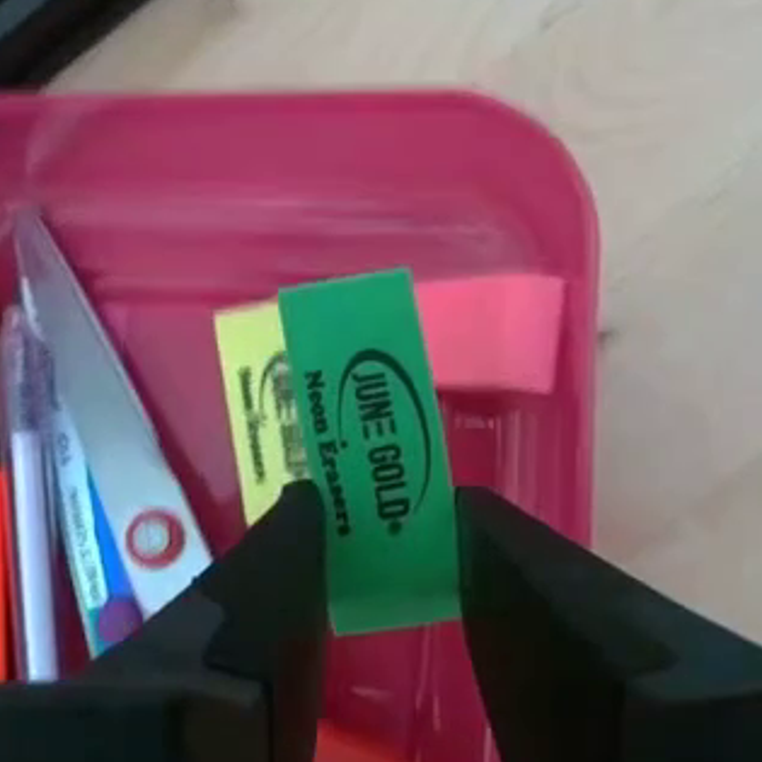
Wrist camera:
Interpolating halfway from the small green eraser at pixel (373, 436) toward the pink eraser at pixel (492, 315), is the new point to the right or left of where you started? right
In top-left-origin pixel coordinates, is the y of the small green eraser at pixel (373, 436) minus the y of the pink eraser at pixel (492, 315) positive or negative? positive
